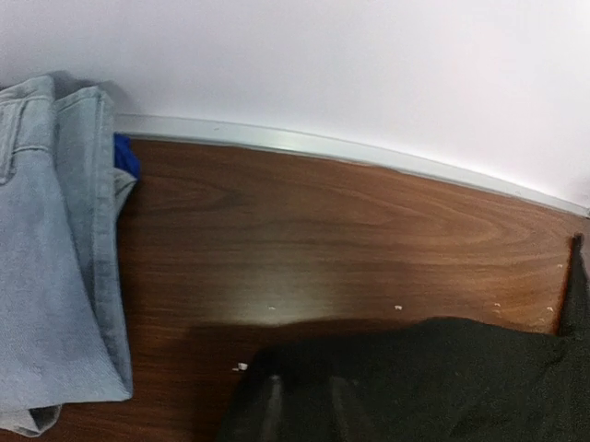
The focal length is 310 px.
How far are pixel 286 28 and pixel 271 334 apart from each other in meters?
0.21

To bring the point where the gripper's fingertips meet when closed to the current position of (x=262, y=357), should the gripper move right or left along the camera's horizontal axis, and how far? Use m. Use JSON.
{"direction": "left", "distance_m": 0.030}

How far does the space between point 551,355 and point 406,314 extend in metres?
0.24

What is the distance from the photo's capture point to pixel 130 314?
18.8cm

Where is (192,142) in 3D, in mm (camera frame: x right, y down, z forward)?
(-94, -75, 247)

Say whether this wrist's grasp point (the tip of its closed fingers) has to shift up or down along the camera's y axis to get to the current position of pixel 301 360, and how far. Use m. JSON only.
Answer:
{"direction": "down", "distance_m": 0.039}

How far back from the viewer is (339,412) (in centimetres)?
7.0

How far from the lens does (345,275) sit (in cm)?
25.0

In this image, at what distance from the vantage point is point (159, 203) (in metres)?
0.22

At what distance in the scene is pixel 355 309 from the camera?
243 mm

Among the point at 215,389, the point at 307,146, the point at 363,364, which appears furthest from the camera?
the point at 307,146

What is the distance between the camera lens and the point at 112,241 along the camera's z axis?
6.37 inches

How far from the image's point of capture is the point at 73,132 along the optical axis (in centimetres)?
15.9

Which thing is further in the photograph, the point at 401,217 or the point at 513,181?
the point at 513,181

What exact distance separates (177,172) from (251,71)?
3.87 inches

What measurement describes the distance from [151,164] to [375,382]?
24.5cm

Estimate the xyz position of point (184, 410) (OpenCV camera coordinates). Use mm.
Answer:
(-81, 124, 179)

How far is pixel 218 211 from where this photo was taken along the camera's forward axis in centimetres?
23.2

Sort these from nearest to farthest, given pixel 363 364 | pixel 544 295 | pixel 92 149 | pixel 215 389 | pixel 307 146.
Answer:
pixel 92 149 → pixel 215 389 → pixel 363 364 → pixel 307 146 → pixel 544 295

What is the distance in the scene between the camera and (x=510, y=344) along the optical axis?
269mm

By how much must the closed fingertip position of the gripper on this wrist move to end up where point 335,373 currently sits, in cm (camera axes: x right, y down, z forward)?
(2.2, 5.0, 11.3)

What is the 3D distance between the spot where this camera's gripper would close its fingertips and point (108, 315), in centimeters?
12.0

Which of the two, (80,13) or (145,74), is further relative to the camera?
(145,74)

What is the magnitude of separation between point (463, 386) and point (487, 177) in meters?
0.27

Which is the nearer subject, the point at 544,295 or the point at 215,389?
the point at 215,389

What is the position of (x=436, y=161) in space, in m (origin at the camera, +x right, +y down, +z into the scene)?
(0.158, -0.081, 0.337)

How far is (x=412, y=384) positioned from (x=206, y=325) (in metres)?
0.17
